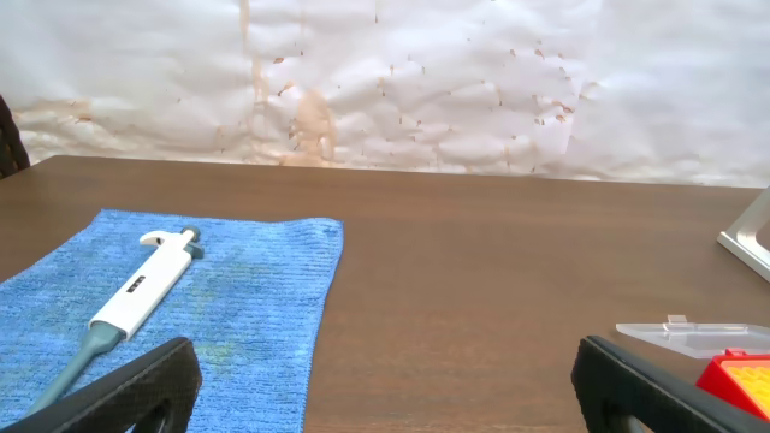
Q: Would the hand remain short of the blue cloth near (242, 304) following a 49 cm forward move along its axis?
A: No.
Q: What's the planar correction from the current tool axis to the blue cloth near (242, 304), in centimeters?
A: 13.4 cm left, then 15.2 cm down.
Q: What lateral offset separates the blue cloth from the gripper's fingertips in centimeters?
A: 13.4 cm left.
